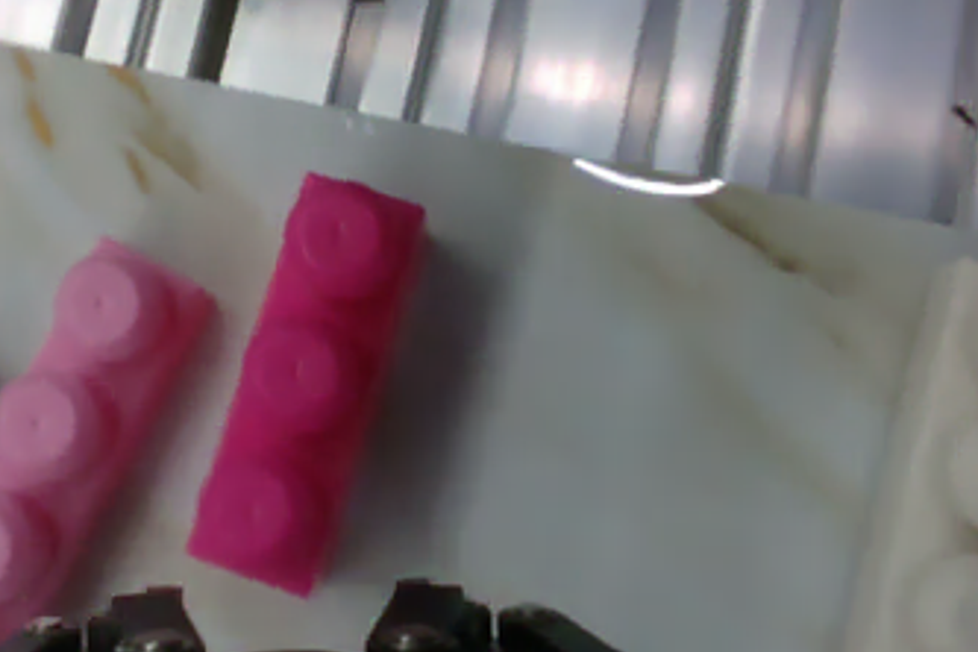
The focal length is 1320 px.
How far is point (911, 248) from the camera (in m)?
0.338
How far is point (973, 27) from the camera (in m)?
0.350
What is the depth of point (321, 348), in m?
0.292
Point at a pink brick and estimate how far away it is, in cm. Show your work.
Position in the image: (315, 359)
Edge pixels: (250, 576), (370, 192)
Span in pixels = √((370 − 250)² + (576 − 192)²) = 402 px
Physical span ≈ 8.8 cm
Depth = focal length × physical span / span in pixels = 1320 × 8.8 / 402 = 28.9 cm
